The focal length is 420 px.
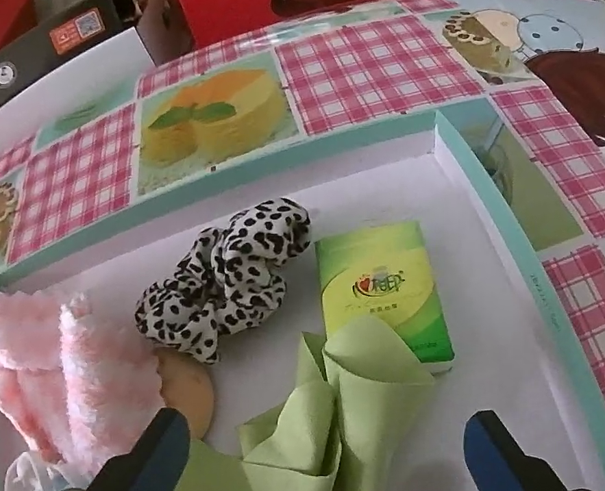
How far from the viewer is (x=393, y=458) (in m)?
0.147

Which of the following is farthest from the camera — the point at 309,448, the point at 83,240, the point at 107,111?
the point at 107,111

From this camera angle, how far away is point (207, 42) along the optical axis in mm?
413

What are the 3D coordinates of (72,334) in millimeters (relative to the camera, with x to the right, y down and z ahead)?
(-88, 31, 141)

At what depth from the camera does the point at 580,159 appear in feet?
0.674

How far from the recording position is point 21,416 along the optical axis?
6.20 inches

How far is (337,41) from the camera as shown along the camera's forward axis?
30.9 cm

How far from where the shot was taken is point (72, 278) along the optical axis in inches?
9.38

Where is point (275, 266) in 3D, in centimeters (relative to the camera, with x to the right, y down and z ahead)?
(-1.1, 0.8, 16.7)

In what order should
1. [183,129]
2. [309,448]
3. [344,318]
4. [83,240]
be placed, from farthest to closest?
[183,129]
[83,240]
[344,318]
[309,448]

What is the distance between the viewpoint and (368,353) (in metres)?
0.146

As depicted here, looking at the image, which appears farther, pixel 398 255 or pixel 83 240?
pixel 83 240

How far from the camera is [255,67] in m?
0.312

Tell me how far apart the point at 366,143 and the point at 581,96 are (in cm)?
16.3

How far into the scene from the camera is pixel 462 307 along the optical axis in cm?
17.5

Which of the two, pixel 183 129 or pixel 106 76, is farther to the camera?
pixel 106 76

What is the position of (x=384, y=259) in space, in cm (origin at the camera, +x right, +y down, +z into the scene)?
(3.3, 0.5, 16.9)

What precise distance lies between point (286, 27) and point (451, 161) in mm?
222

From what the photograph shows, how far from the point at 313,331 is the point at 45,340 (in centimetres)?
12.7

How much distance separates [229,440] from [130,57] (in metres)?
0.385

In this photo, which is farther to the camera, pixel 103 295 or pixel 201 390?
pixel 103 295

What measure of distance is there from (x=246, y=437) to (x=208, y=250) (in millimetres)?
86

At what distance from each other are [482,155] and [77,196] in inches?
10.95
